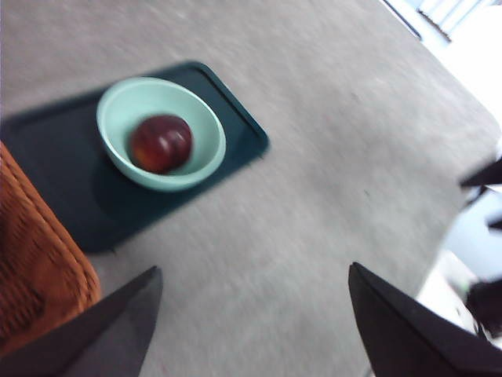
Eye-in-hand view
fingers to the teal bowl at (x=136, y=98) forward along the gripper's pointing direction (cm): 28.5
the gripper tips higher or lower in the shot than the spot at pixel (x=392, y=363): higher
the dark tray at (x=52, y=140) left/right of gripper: left
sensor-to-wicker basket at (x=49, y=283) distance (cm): 27.2
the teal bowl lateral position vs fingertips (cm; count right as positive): -12.9
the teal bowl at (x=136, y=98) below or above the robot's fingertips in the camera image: above
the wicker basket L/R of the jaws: left
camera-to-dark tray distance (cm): 36.0
